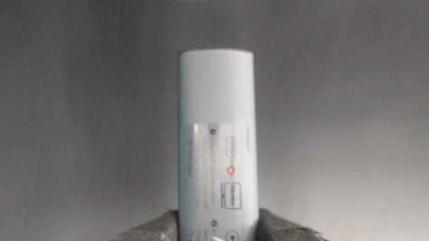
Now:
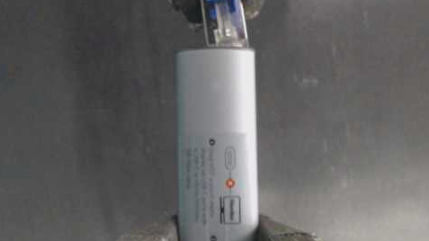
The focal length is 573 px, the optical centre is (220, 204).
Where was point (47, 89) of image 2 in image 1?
out of view
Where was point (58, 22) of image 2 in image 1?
out of view
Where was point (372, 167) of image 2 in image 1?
[374, 48]
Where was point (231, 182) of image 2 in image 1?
moved
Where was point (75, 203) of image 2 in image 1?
[50, 36]
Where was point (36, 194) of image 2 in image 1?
[7, 19]
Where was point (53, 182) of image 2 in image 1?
[28, 7]
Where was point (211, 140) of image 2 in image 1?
moved
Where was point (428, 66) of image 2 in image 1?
out of view
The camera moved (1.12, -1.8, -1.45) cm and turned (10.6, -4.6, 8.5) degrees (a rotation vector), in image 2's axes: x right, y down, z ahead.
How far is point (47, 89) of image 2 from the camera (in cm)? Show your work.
In image 1: out of view, so can't triangulate
Depth ≈ 32.2 cm
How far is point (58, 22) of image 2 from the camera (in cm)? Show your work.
In image 1: out of view, so can't triangulate
Depth ≈ 32.1 cm
